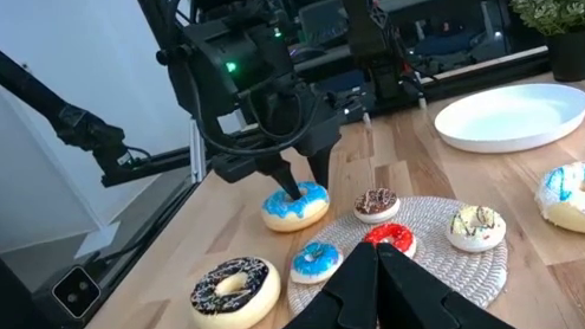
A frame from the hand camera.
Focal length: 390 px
Query: remaining fingertip advance to the red donut seen at (391, 232) (metres)? Return JSON.
Result: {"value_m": 0.21}
Query: How much lateral travel brings the tool tip in line with the red donut seen at (391, 232) (metres)? Return JSON. Use signs: + is right.
Result: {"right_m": 0.03}
